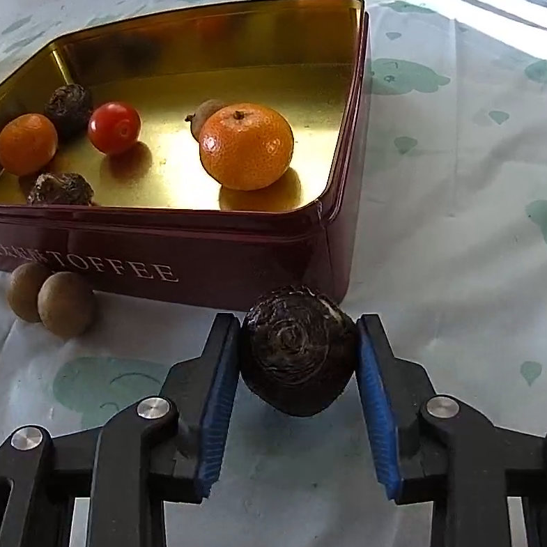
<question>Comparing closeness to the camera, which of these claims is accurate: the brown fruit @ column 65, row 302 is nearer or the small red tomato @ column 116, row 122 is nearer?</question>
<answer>The brown fruit is nearer</answer>
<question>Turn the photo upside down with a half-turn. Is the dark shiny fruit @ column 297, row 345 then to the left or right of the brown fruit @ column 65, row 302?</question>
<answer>Left</answer>
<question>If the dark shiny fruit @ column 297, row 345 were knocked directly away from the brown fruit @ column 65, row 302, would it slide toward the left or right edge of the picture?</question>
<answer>Right</answer>
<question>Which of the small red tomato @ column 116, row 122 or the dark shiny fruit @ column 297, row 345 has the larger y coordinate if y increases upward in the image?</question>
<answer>The small red tomato</answer>
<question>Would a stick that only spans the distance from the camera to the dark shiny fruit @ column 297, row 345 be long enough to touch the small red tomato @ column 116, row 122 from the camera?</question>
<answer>No</answer>
